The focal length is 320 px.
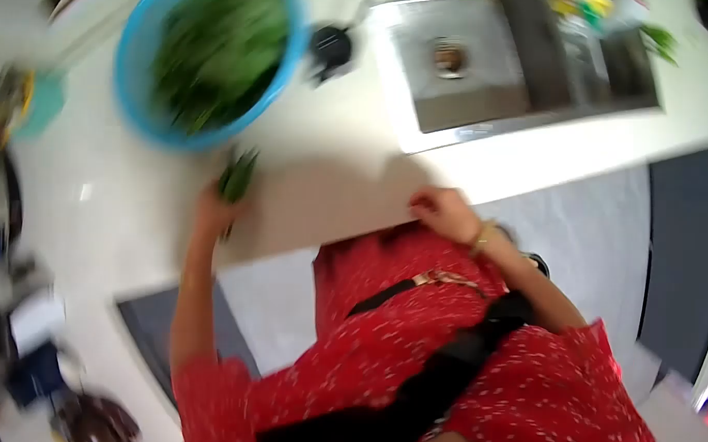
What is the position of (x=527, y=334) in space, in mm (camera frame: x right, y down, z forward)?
(140, 92, 220)

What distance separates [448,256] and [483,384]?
1.102ft

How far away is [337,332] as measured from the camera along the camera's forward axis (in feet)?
0.835

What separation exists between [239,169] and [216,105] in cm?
11.0

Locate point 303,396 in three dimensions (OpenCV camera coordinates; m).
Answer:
(-0.039, 0.131, 0.211)

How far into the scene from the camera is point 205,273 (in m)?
0.410

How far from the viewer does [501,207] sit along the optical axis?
4.477ft

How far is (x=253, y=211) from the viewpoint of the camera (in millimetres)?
535

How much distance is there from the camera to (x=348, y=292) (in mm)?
471

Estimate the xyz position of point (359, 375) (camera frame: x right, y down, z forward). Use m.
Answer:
(0.003, 0.115, 0.217)

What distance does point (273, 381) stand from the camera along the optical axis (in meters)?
0.233

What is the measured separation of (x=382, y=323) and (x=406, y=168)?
33.3cm

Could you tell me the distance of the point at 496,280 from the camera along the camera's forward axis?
13.92 inches

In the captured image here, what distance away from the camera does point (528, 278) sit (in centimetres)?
34.5

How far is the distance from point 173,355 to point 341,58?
48.1 cm

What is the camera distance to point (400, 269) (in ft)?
1.563
